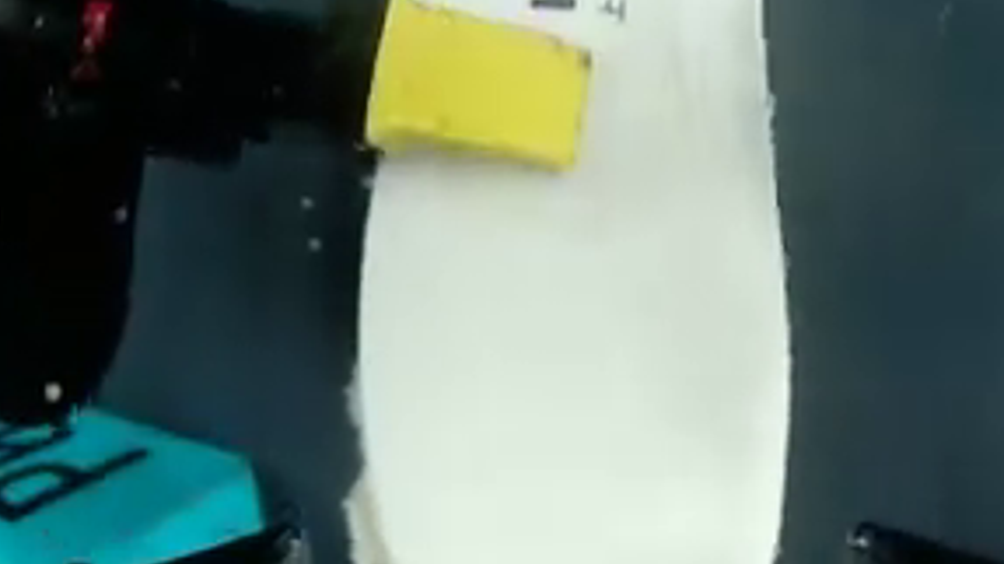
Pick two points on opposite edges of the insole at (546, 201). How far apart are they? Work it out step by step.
Physical size ≈ 7.5 cm
Edges: (372, 201), (778, 201)
Size in the image = 778 - 372 = 406 px
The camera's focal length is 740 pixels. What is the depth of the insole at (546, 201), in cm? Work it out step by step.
Depth = focal length × physical size / size in the image = 740 × 7.5 / 406 = 13.7 cm
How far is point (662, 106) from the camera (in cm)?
13.2
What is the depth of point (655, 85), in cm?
13.2
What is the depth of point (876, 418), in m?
0.280
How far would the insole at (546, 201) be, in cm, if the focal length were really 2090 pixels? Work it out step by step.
Depth = focal length × physical size / size in the image = 2090 × 7.5 / 406 = 38.6 cm
